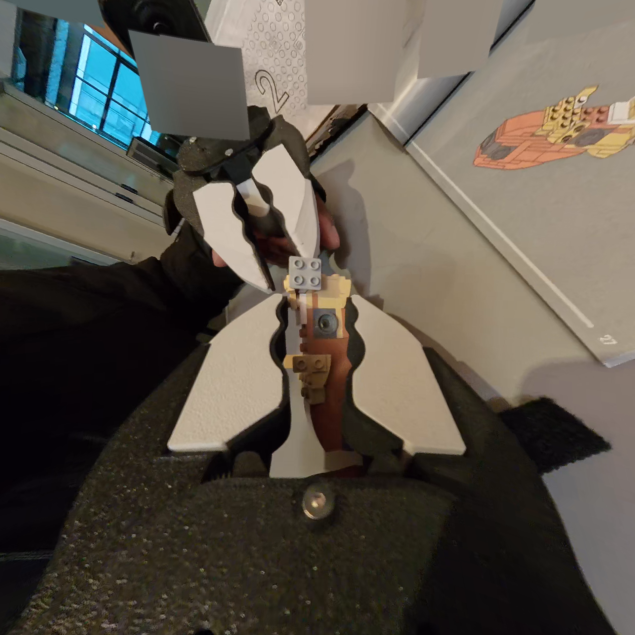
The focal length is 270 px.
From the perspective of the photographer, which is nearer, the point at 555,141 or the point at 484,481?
the point at 484,481

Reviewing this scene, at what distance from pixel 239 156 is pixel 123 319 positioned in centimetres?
24.1

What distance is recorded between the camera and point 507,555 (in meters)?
0.044

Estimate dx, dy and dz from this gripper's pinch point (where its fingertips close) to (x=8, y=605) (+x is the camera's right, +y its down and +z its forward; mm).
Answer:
(-182, 179, 13)

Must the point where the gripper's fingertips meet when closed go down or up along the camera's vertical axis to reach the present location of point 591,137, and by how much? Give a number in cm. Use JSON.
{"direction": "up", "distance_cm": 6.8}

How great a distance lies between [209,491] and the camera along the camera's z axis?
0.051 meters

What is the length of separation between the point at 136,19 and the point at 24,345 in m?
0.259

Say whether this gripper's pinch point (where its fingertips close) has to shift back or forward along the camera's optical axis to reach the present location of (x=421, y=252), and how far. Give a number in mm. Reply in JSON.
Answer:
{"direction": "forward", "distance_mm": 23}

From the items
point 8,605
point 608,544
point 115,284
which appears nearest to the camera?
point 608,544

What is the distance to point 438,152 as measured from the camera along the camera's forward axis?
175mm

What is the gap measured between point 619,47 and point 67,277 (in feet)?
1.570

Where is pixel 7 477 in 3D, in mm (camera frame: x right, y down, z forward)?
(-211, 109, 182)

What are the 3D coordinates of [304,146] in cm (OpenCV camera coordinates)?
(-0.8, -10.7, 16.7)

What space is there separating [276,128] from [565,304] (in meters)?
0.192

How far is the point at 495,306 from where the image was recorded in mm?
126

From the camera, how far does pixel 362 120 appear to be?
265 millimetres

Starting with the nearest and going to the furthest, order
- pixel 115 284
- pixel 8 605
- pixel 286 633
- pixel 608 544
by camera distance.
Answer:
pixel 286 633
pixel 608 544
pixel 8 605
pixel 115 284

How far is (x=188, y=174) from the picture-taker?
183 millimetres

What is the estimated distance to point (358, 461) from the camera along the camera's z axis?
155mm

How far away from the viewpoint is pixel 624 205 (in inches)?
3.94

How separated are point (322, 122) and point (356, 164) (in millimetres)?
120

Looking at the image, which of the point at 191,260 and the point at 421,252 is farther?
the point at 191,260

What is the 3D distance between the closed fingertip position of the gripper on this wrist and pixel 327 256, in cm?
10.9

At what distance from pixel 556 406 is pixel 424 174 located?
0.515 feet

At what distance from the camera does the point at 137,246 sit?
8.649 feet

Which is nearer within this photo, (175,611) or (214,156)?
(175,611)

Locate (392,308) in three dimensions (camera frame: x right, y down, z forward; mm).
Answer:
(48, -6, 172)
